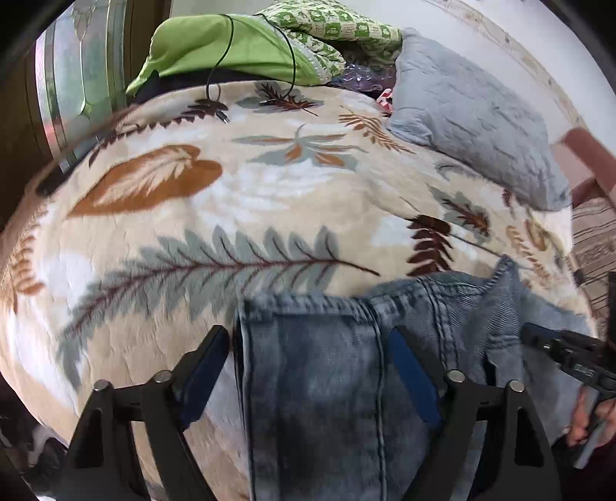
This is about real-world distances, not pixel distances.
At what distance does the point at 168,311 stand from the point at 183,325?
13 millimetres

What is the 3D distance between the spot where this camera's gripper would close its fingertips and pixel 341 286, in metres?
0.042

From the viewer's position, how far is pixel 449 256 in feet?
0.697

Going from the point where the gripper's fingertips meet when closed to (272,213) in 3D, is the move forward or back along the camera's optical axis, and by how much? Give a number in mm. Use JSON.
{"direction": "forward", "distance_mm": 51}

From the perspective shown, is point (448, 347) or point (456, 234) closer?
point (448, 347)

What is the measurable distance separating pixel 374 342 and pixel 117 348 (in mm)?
149

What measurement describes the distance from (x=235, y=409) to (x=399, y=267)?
155mm

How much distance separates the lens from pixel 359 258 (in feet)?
0.571

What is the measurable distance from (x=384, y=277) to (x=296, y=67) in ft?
1.410

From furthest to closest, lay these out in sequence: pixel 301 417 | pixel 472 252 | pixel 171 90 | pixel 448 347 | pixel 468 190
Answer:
pixel 468 190 → pixel 171 90 → pixel 472 252 → pixel 448 347 → pixel 301 417

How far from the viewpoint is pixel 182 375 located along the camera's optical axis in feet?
0.229

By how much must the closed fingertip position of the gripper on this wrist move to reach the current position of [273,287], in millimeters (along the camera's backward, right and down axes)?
(-17, -21, -21)

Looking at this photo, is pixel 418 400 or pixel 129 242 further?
pixel 129 242

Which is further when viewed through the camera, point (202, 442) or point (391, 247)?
point (391, 247)

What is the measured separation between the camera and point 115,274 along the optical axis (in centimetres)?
12.2

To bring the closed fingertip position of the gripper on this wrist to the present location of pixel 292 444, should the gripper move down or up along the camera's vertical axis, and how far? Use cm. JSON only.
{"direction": "down", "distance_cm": 5.0}

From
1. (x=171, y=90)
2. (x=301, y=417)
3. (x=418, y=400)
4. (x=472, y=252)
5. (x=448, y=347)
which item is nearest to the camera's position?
(x=418, y=400)

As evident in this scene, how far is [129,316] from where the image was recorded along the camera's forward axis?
0.367 feet

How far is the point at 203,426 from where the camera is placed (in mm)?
94

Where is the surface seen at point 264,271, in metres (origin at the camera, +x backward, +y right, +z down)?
(-0.152, -0.028, 0.004)

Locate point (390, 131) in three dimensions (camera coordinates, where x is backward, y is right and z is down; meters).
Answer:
(-0.405, 0.170, -0.273)

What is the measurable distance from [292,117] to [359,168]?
0.175 metres

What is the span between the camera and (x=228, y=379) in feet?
0.364

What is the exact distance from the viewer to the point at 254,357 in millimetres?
109

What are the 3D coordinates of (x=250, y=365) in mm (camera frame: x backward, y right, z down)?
(-106, -27, 49)

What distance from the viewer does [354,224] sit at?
0.619ft

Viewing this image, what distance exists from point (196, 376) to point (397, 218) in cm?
21.6
